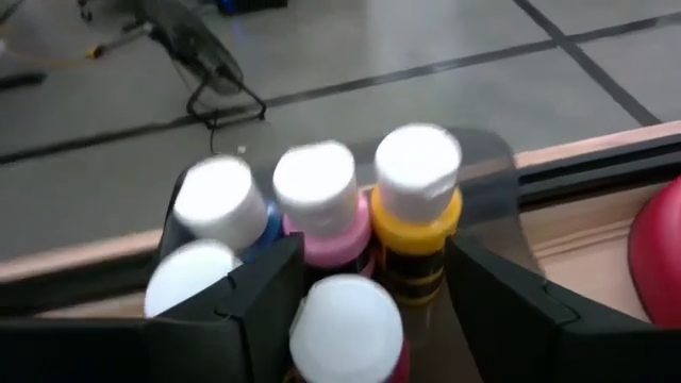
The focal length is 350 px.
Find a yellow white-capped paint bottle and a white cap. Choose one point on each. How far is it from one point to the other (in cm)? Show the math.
Yellow white-capped paint bottle: pixel (417, 202), depth ≈ 10.6 cm
White cap: pixel (419, 149), depth ≈ 10.9 cm
Offset across the image ≈ 1.7 cm
Depth offset = 10.9 - 10.6 = 0.3 cm
Distance = √(offset across the image² + depth offset²) = √(1.7² + 0.3²) = 1.7 cm
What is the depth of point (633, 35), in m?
1.642
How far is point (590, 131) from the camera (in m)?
1.328
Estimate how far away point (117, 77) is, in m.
2.023
